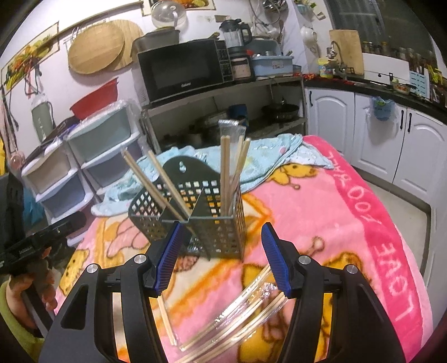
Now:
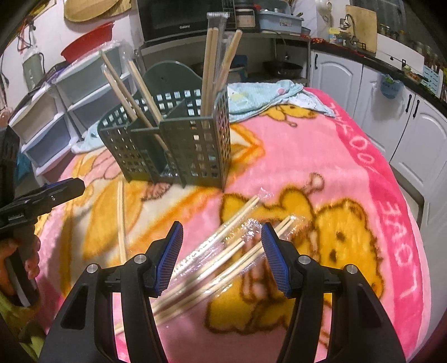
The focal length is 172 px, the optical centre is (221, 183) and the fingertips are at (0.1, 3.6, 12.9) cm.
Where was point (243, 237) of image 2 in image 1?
[261, 297]
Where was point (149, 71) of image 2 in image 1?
[167, 159]
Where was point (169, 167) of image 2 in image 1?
[193, 241]
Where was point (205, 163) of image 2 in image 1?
[225, 239]
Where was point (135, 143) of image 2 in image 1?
[164, 228]
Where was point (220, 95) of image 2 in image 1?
[236, 194]
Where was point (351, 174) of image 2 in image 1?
[348, 230]
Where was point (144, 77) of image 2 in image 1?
[165, 168]
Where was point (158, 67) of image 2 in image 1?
[177, 159]
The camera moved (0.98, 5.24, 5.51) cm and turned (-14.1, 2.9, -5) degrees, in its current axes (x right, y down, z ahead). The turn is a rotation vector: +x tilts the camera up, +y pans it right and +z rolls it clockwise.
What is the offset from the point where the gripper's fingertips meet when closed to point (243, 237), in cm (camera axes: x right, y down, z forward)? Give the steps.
In image 1: (261, 297)
Lens distortion: too large to triangulate
Estimated depth ≈ 17.9 cm
Right of the camera ≈ 2.3 cm
Down from the camera ≈ 5.9 cm
Offset = (right, down, depth) − fingertips = (2.3, 5.9, 17.9) − (0.1, 3.6, 12.9) = (2.2, 2.3, 5.0) cm
Is that point where the fingertips would close? no
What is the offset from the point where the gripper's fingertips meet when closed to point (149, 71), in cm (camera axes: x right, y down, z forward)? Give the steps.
In image 1: (167, 159)
Lens distortion: too large to triangulate
Estimated depth ≈ 18.5 cm
Right of the camera ≈ -10.1 cm
Down from the camera ≈ -15.6 cm
Offset = (right, down, depth) − fingertips = (-10.1, -15.6, 18.5) − (0.1, 3.6, 12.9) = (-10.2, -19.2, 5.6) cm
Is that point where the fingertips would close? no
